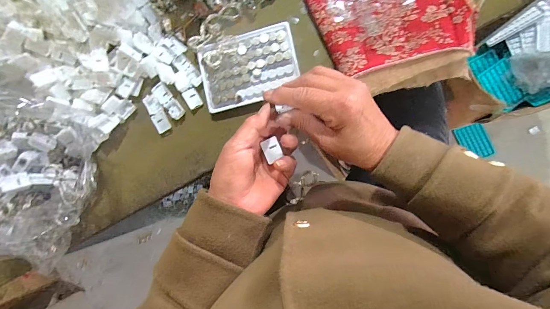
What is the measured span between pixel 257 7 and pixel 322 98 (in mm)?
207

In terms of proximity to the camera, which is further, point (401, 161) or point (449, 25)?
point (449, 25)

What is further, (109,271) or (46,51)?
(109,271)

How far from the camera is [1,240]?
33.3 cm

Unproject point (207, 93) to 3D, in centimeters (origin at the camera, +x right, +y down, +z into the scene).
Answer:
(-9.1, -8.2, 37.5)

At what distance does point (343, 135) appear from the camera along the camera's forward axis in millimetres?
259

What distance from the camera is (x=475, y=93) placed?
0.74 metres

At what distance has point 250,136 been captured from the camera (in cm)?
27.6

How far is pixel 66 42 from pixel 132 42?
0.288 ft

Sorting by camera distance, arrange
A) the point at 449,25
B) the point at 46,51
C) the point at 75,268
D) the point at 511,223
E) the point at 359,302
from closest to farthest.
the point at 359,302 → the point at 511,223 → the point at 449,25 → the point at 46,51 → the point at 75,268

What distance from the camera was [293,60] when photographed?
36.0 cm

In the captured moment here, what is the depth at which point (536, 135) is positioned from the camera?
3.103 feet

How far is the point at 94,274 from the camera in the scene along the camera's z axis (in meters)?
1.12

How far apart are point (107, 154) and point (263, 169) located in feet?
0.81

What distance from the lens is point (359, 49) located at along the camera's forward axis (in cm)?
34.4

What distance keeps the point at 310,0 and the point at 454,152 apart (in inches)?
9.89

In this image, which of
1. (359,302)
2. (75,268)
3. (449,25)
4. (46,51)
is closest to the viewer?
(359,302)

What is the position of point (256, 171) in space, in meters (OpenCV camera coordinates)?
(-0.020, 0.019, 0.306)

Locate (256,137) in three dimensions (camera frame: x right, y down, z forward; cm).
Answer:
(-1.8, -1.8, 28.1)

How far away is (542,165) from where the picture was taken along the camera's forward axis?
3.119 feet

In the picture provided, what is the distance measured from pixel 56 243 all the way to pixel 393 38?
0.53 m

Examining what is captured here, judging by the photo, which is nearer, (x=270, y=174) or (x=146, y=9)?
(x=270, y=174)

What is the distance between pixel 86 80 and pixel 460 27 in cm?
47.1
